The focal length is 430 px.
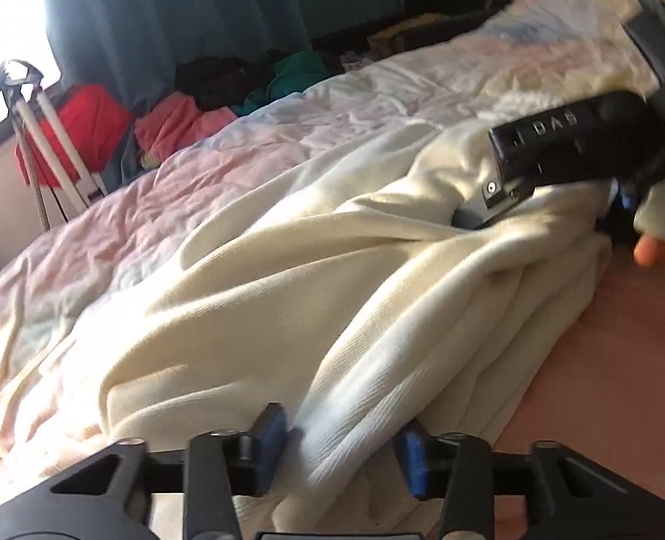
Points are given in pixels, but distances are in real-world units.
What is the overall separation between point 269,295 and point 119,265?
367 mm

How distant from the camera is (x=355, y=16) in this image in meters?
1.726

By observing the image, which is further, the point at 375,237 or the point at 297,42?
the point at 297,42

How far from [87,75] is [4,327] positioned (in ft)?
4.088

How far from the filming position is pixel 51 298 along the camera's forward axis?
1.397 ft

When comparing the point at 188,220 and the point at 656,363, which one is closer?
the point at 656,363

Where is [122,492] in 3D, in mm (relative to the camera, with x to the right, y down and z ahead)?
(-41, 42, 67)

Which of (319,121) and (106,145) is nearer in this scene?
(319,121)

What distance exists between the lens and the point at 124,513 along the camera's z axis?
0.059 meters

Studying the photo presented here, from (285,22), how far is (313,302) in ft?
5.819

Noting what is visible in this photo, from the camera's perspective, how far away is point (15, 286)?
1.491ft

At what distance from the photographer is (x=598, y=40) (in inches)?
29.77

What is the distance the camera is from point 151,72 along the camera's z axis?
1.376 metres

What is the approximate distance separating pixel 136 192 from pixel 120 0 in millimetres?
1185

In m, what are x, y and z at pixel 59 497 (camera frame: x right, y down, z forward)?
(-0.052, 0.041, 0.060)

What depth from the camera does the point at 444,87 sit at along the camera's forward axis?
632 millimetres

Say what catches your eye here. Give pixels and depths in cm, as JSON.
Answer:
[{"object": "bed", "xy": [117, 203], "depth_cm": 56.6}, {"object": "cream sweater", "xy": [313, 283], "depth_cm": 16.9}]

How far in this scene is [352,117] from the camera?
0.591 m
